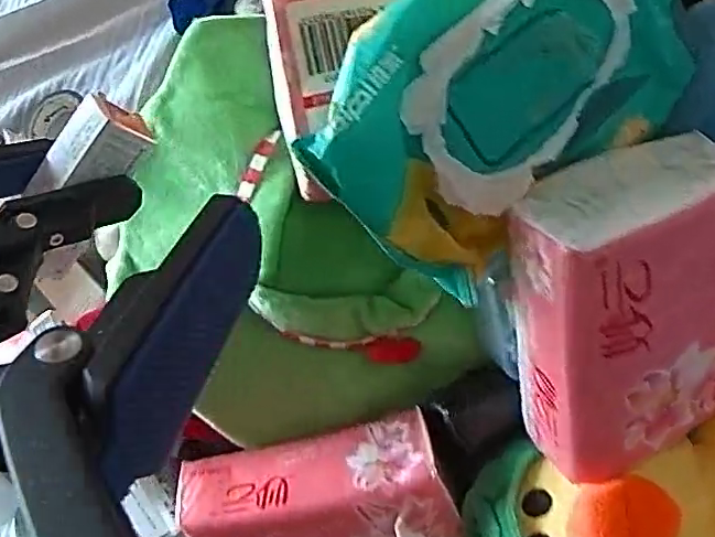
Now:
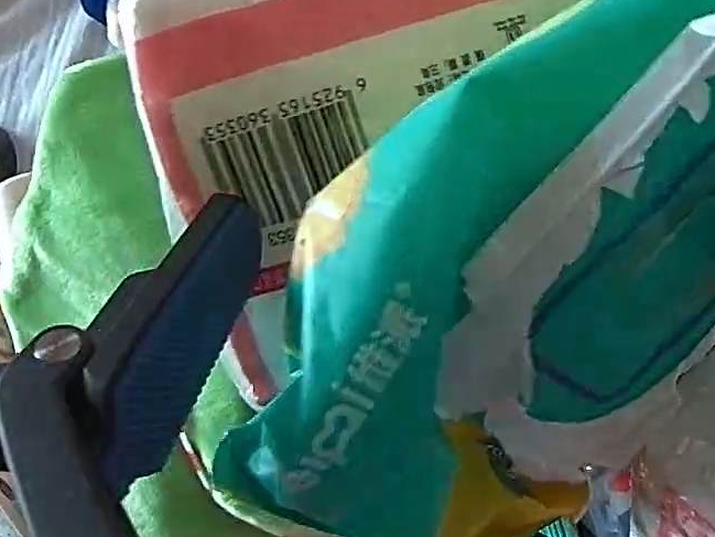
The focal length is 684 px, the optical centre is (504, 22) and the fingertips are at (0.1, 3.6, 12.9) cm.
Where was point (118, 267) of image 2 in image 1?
[218, 138]
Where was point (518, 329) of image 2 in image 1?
[441, 83]
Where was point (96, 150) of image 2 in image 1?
[213, 62]
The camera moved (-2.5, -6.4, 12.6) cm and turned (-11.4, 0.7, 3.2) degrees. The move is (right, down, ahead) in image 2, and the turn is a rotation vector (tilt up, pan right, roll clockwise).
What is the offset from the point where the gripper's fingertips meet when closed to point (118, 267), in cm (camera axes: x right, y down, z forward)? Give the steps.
In image 1: (218, 138)
Lens distortion: too large to triangulate
Depth by eye ≈ 14.8 cm
Right of the camera ≈ -10.0 cm
Down from the camera ≈ 6.3 cm
Offset = (right, down, depth) − fingertips = (-10.0, 6.3, 14.8) − (0.1, 3.6, 12.9) = (-10.1, 2.7, 1.9) cm
If I closed now, would that point be between the fingertips? no
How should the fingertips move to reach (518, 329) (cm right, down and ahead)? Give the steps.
In image 1: (441, 83)
Lens distortion: large, but it has little effect on this depth
Corrected for the turn = (441, 83) rotated by (11.4, -0.7, -3.2) degrees = (432, -50)
Disparity in y = -50 − 329 = -379 px
Pixels from centre = -50 − 22 = -72 px
Depth = (focal length × move down − pixels from centre × move ahead) / disparity = (684 × (-6.4) − (-72) × 12.6) / (-379) = (-4377.6 − (-907.2)) / (-379) = -3470.4 / (-379) = 9.2 cm
Right of the camera ≈ 0.2 cm
Down from the camera ≈ 4.4 cm
Offset = (right, down, depth) − fingertips = (0.2, 4.4, 9.2) − (0.1, 3.6, 12.9) = (0.1, 0.8, -3.7) cm
If I closed now, would that point be between the fingertips? maybe
